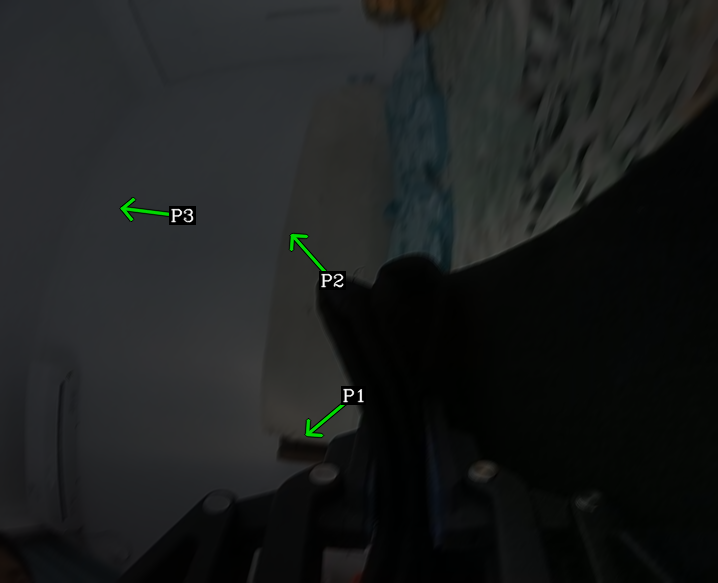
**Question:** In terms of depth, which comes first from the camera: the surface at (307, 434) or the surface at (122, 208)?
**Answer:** The nearer one is the surface at (307, 434).

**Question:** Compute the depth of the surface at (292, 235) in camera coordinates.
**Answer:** About 128.2 cm.

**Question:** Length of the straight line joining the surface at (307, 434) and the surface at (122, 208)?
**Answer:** Best guess: 155.7 cm.

